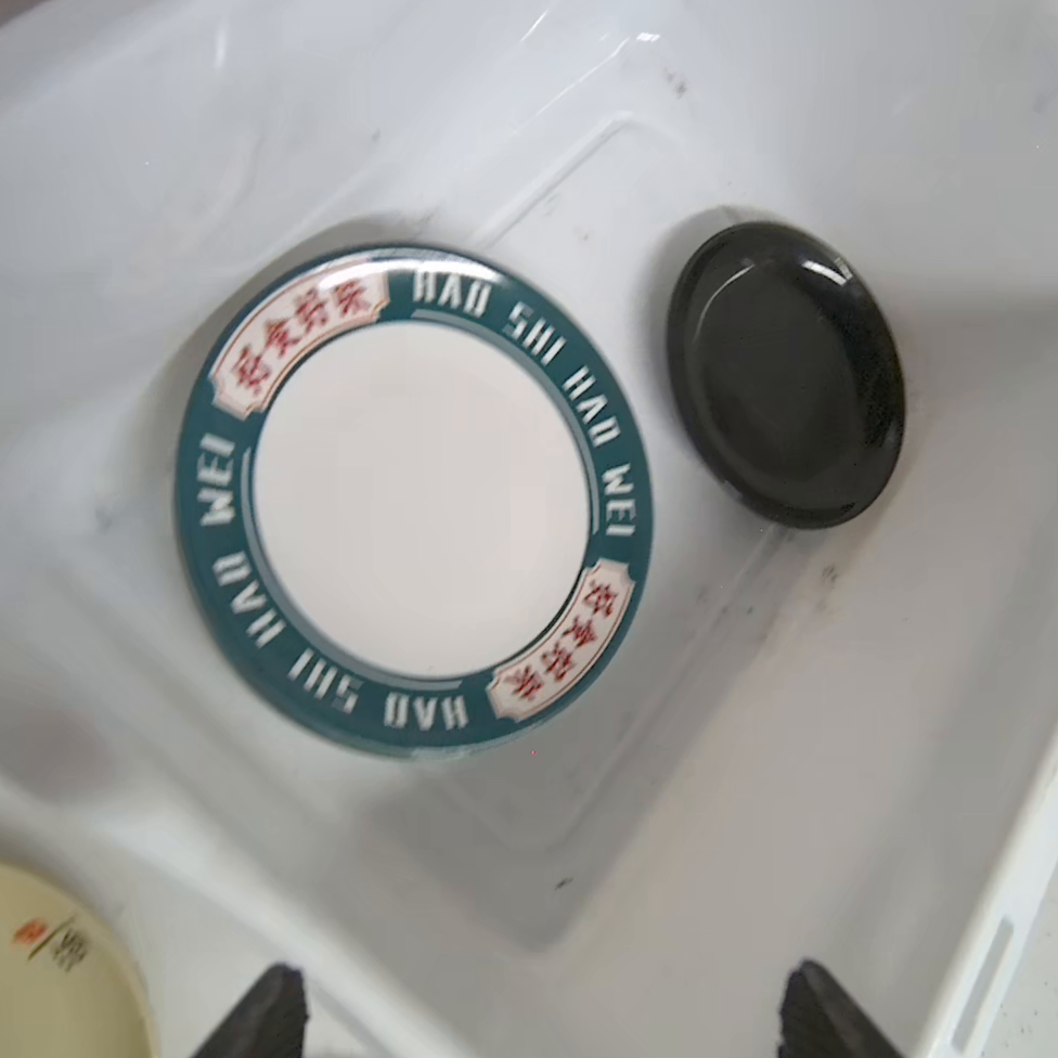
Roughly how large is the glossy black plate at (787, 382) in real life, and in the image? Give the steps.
True span ≈ 14.9 cm
Edge pixels: (742, 225), (828, 526)
Span in pixels = √((828 − 742)² + (526 − 225)²) = 313 px
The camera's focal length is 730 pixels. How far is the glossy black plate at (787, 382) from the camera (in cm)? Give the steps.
Distance = focal length × true span / span in pixels = 730 × 14.9 / 313 = 34.8 cm
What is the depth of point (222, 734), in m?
0.271
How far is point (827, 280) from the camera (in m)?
0.391
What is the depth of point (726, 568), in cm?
36.8
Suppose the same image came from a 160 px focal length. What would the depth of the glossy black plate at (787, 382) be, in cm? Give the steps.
Distance = focal length × true span / span in pixels = 160 × 14.9 / 313 = 7.6 cm
